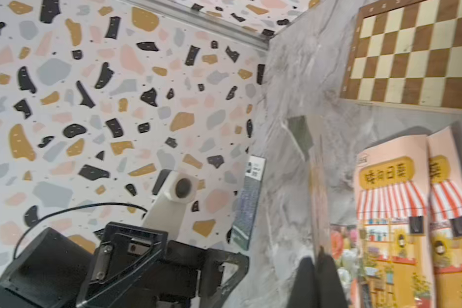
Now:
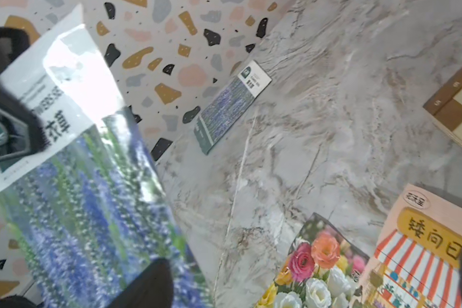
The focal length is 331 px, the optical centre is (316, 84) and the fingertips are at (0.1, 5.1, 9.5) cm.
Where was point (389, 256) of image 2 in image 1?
[364, 210]
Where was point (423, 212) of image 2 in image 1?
[368, 164]
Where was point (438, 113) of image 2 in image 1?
[348, 94]
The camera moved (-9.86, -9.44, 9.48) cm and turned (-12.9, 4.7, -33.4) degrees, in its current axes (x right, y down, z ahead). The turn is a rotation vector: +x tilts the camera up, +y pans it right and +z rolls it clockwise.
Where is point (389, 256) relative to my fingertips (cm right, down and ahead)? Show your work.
Match in image 1: (364, 210)
Lens distortion: small
Without the rotation = (364, 210) rotated by (12.9, -4.7, 33.4) degrees = (284, 132)
Shift in y = 132 - 256 = -124 px
Pixels from centre = 132 - 84 = 48 px
Depth = (focal length · move down - pixels from centre · move ahead) / shift = (331 · (-9.44) - 48 · 9.48) / (-124) = (-3124.64 - 455.04) / (-124) = -3579.68 / (-124) = 28.9 cm
Right of the camera ≈ 6.4 cm
Down from the camera ≈ 14.0 cm
Offset = (right, down, depth) - fingertips = (6.4, 14.0, 28.9) - (0.1, 5.1, 9.5) = (6.3, 8.9, 19.4) cm
Between the fingers? no
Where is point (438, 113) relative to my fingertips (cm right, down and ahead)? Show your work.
Match in image 1: (348, 94)
Lens distortion: small
Without the rotation = (348, 94) rotated by (12.9, -4.7, 33.4) degrees = (333, 31)
Shift in x = 333 - 438 = -105 px
Pixels from centre = 333 - 316 = 17 px
Depth = (focal length · move right - pixels from centre · move ahead) / shift = (331 · (-9.86) - 17 · 9.48) / (-105) = (-3263.66 - 161.16) / (-105) = -3424.82 / (-105) = 32.6 cm
Right of the camera ≈ 12.0 cm
Down from the camera ≈ 2.7 cm
Offset = (right, down, depth) - fingertips = (12.0, 2.7, 32.6) - (0.1, 5.1, 9.5) = (11.9, -2.4, 23.1) cm
Between the fingers? no
